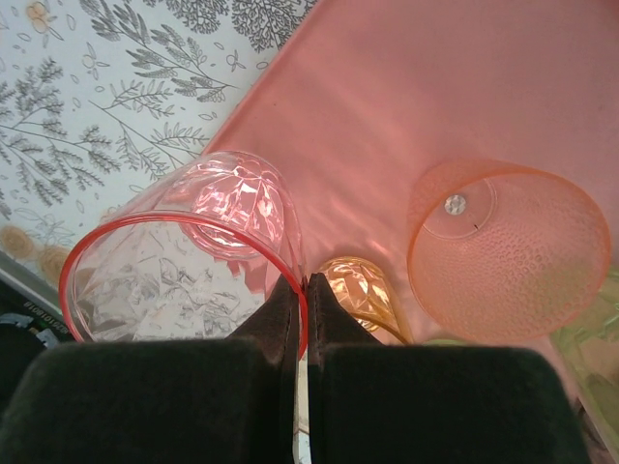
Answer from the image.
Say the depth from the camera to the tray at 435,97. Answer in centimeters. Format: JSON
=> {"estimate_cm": 22.5}
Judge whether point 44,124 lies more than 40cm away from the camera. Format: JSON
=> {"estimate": false}
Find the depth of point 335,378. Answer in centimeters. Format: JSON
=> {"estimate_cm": 3.7}
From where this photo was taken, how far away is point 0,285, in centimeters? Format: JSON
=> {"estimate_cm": 32.2}
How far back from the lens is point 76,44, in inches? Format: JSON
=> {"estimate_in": 9.7}
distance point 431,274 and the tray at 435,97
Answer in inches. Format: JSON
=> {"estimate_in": 4.2}
